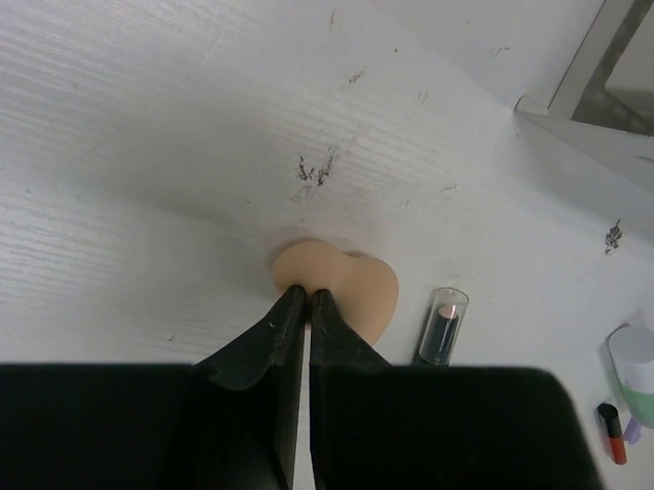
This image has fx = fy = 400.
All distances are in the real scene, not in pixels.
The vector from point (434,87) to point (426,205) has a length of 5 centimetres.
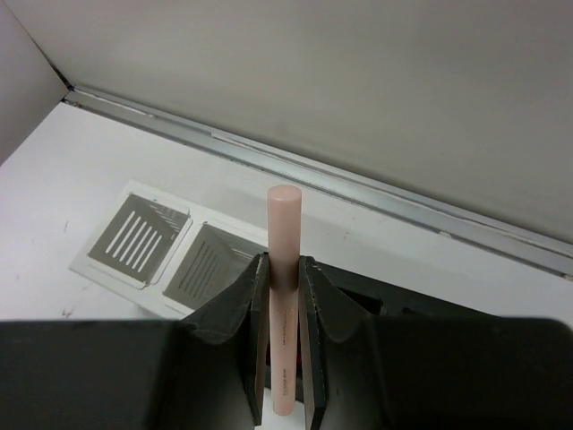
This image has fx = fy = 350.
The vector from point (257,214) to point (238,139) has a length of 14 centimetres.
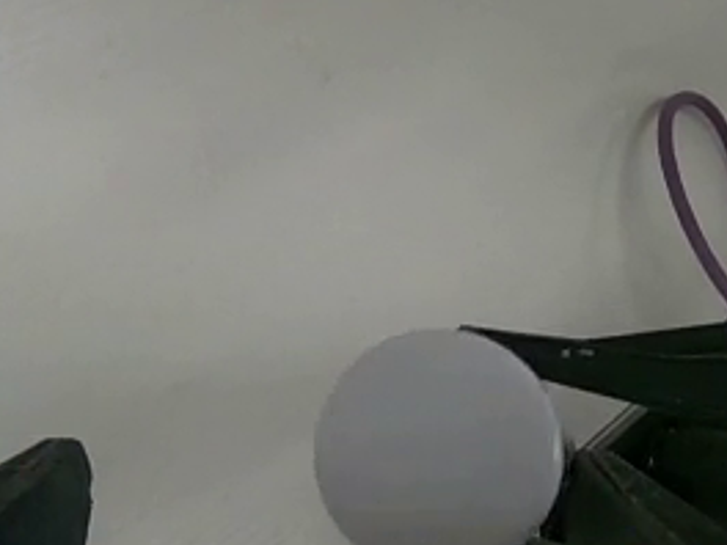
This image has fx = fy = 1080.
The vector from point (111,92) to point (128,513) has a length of 14 centimetres.
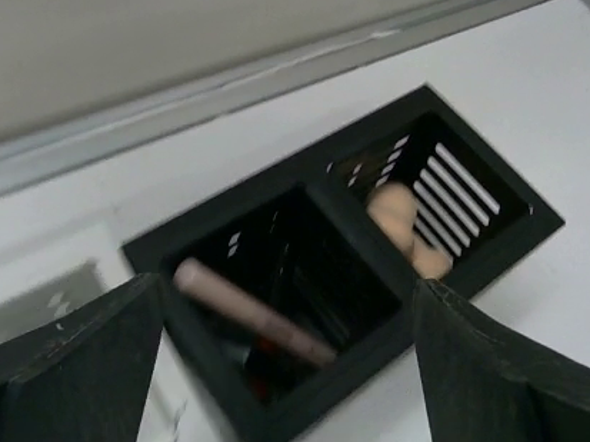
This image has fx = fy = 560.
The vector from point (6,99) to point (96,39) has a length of 7 centimetres.
